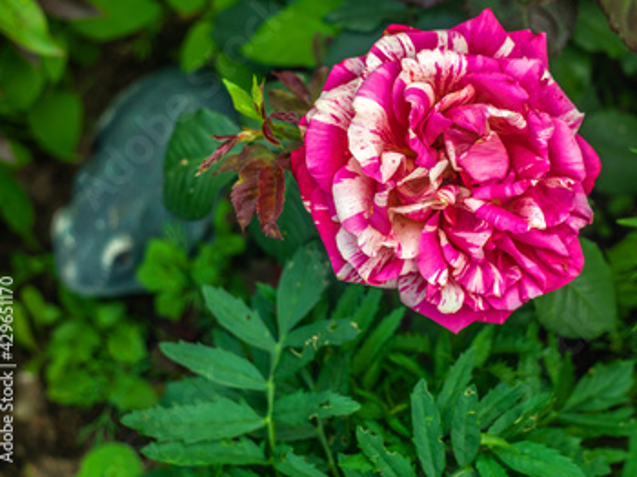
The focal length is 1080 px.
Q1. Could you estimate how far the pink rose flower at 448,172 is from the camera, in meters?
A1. 0.300 m.

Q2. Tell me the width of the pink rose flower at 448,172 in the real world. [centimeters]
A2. 8.2 cm.

